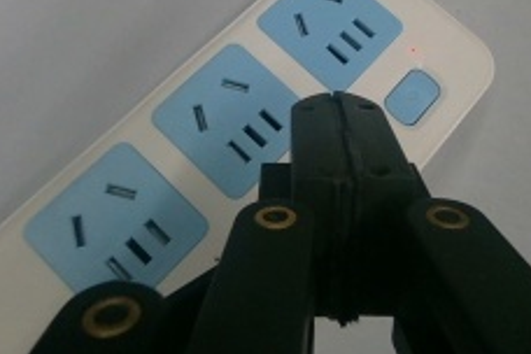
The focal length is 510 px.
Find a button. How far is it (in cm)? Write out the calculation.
Location: (413, 98)
Endpoints: (397, 84), (427, 110)
Size in the image = sqrt((427 - 397)**2 + (110 - 84)**2) = 40 px
Physical size ~ 1.2 cm
Depth = focal length * physical size / size in the image = 510 * 1.2 / 40 = 15.3 cm
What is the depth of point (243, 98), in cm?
14.5
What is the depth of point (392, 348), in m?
0.154
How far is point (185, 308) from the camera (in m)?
0.063
